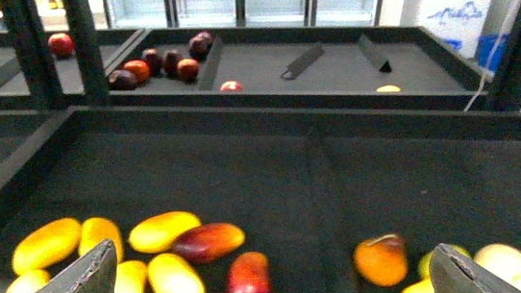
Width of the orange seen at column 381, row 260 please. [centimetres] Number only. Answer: 7.5
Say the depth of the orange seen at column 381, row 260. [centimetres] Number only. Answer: 55.3
